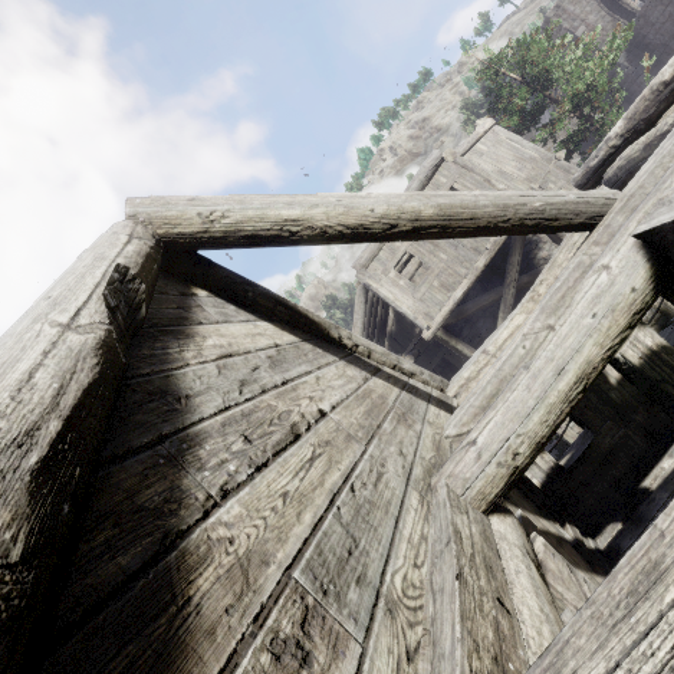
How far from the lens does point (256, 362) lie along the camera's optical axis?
3326 mm

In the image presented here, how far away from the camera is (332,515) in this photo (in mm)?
2243

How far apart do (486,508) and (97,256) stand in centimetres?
285

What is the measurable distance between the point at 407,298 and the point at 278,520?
476 inches

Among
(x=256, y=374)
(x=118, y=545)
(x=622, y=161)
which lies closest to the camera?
(x=118, y=545)

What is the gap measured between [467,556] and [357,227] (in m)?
2.66

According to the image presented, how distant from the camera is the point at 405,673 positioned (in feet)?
5.48

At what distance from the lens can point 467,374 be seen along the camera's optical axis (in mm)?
7065

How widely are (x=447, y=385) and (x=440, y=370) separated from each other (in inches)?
626

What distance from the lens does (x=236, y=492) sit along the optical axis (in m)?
1.97

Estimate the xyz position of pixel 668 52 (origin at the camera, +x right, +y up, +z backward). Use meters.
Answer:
(18.41, 15.79, -22.27)

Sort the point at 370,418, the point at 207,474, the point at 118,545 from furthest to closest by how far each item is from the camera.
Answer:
1. the point at 370,418
2. the point at 207,474
3. the point at 118,545

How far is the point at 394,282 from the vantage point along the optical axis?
13740 mm

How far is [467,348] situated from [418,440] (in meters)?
10.7

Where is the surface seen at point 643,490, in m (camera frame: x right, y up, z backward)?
(4.46, -2.22, -6.48)

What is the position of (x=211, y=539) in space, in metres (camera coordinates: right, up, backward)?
(-0.41, -0.67, -1.68)

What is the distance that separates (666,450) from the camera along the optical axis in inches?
256

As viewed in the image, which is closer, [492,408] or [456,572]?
[456,572]

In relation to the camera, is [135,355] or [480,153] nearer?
[135,355]

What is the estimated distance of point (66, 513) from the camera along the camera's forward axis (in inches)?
47.1

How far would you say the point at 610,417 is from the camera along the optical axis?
6.77 m

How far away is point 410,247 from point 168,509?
496 inches
